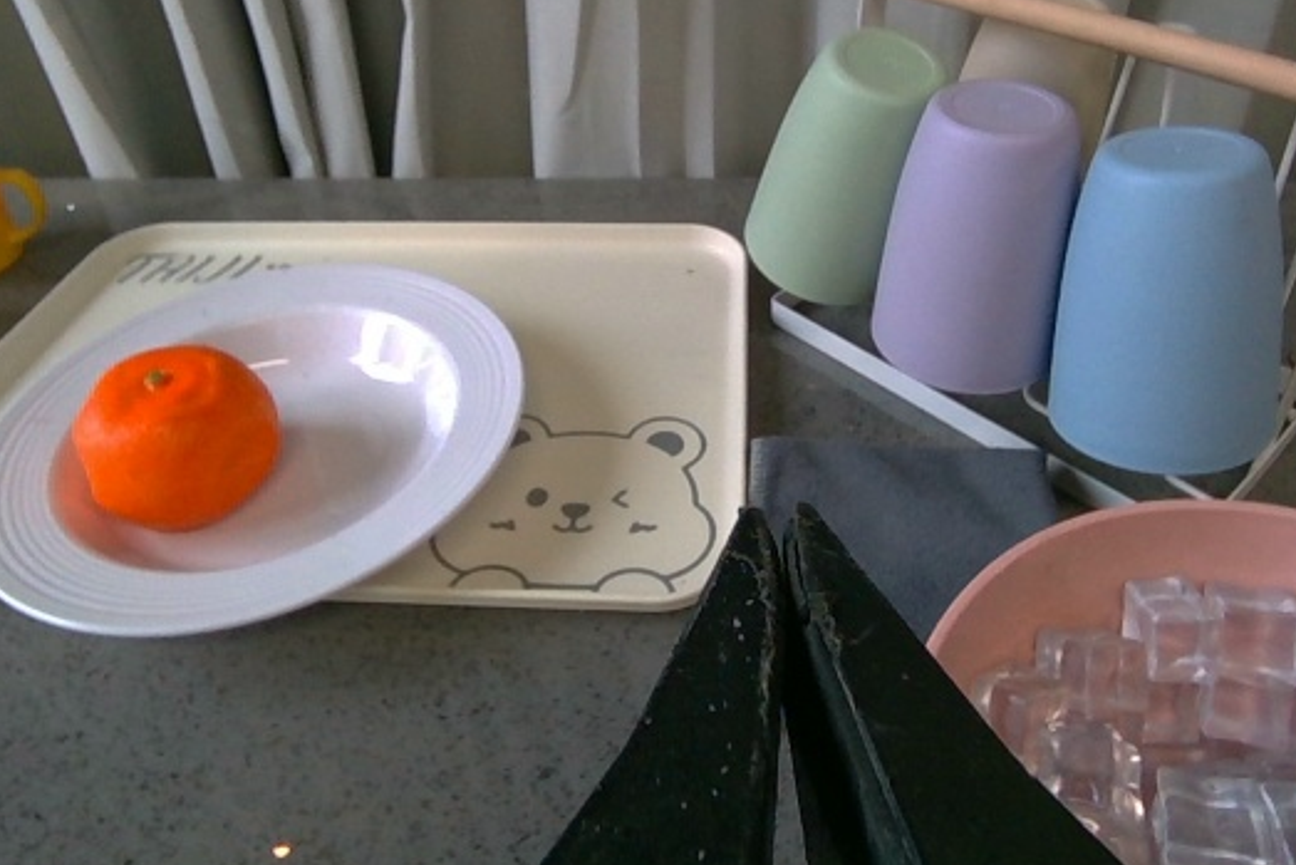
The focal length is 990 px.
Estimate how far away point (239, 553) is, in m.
0.377
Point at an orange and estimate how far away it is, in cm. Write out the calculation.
Pixel: (179, 425)
Edges: (146, 350), (211, 522)
Size in the image = √((211 − 146)² + (522 − 350)²) = 184 px
Actual size ≈ 7.2 cm
Depth = focal length × actual size / size in the image = 990 × 7.2 / 184 = 38.7 cm
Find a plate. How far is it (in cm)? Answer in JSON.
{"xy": [392, 375], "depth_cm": 46.4}
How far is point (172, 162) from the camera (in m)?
0.681
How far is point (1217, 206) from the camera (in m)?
0.300
